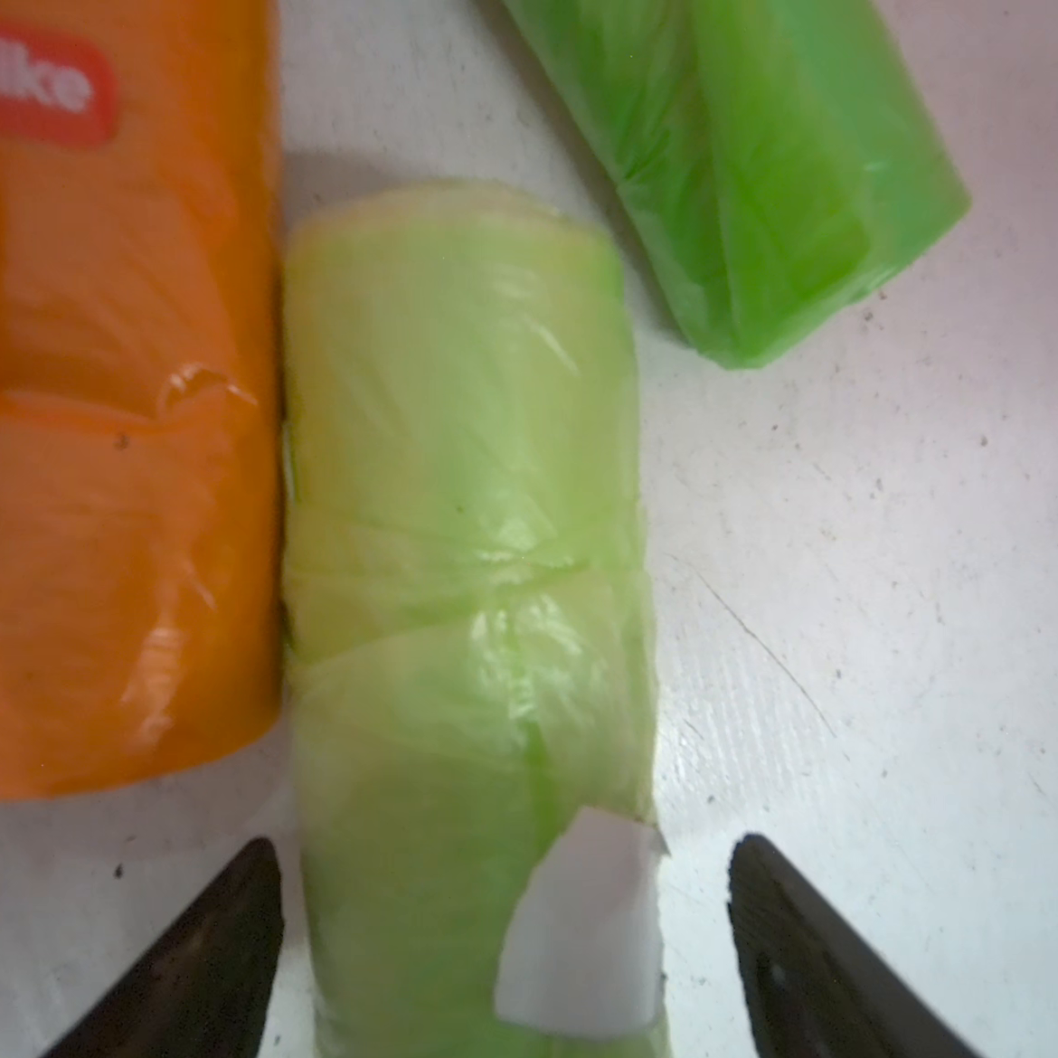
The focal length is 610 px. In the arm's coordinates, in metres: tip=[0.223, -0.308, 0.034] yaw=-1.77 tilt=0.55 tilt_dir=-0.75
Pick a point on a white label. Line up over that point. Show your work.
White label: pixel (577, 932)
Going straight down, the gripper lands at: (498, 876)
Gap right in the picture ≈ 0.002 m
Gap up in the picture ≈ 0.006 m, ignoring height (the point only appears below the landing spot because of the viewpoint)
Picture right, in the arm's axes = (cos(yaw), sin(yaw)) = (cos(-1.77), sin(-1.77)) = (-0.198, -0.980)
Picture up, in the arm's axes = (-sin(yaw), cos(yaw)) = (0.980, -0.198)
Move = gap right × picture right + gap up × picture up = 0.002 × (-0.198, -0.980) + 0.006 × (0.980, -0.198) = (0.005, -0.003) m
Goal = tip + move = (0.223, -0.308) + (0.005, -0.003) = (0.228, -0.311) m
Distance to move = √(0.005² + (-0.003)²) = 0.006 m
Lined up before the move (within 0.02 m)? 0.006 < 0.02, so yes
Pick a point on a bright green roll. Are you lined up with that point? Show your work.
Bright green roll: pixel (782, 171)
Going straight down, the gripper lands at: (498, 876)
Gap right in the picture ≈ 0.036 m
Gap up in the picture ≈ 0.097 m
Picture right, in the arm's axes = (cos(yaw), sin(yaw)) = (cos(-1.77), sin(-1.77)) = (-0.198, -0.980)
Picture up, in the arm's axes = (-sin(yaw), cos(yaw)) = (0.980, -0.198)
Move = gap right × picture right + gap up × picture up = 0.036 × (-0.198, -0.980) + 0.097 × (0.980, -0.198) = (0.088, -0.054) m
Goal = tip + move = (0.223, -0.308) + (0.088, -0.054) = (0.311, -0.362) m
Distance to move = √(0.088² + (-0.054)²) = 0.103 m
Lined up (within 0.02 m)? 0.103 ≥ 0.02, so no
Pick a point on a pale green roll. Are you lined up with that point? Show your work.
Pale green roll: pixel (454, 562)
Going straight down, the gripper lands at: (498, 876)
Gap right in the picture ≈ -0.013 m
Gap up in the picture ≈ 0.047 m
Picture right, in the arm's axes = (cos(yaw), sin(yaw)) = (cos(-1.77), sin(-1.77)) = (-0.198, -0.980)
Picture up, in the arm's axes = (-sin(yaw), cos(yaw)) = (0.980, -0.198)
Move = gap right × picture right + gap up × picture up = -0.013 × (-0.198, -0.980) + 0.047 × (0.980, -0.198) = (0.049, 0.003) m
Goal = tip + move = (0.223, -0.308) + (0.049, 0.003) = (0.272, -0.305) m
Distance to move = √(0.049² + 0.003²) = 0.049 m
Lined up (within 0.02 m)? 0.049 ≥ 0.02, so no
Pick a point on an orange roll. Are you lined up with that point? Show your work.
Orange roll: pixel (49, 471)
Going straight down, the gripper lands at: (498, 876)
Gap right in the picture ≈ -0.053 m
Gap up in the picture ≈ 0.057 m
Picture right, in the arm's axes = (cos(yaw), sin(yaw)) = (cos(-1.77), sin(-1.77)) = (-0.198, -0.980)
Picture up, in the arm's axes = (-sin(yaw), cos(yaw)) = (0.980, -0.198)
Move = gap right × picture right + gap up × picture up = -0.053 × (-0.198, -0.980) + 0.057 × (0.980, -0.198) = (0.066, 0.041) m
Goal = tip + move = (0.223, -0.308) + (0.066, 0.041) = (0.289, -0.267) m
Distance to move = √(0.066² + 0.041²) = 0.078 m
Lined up (within 0.02 m)? 0.078 ≥ 0.02, so no
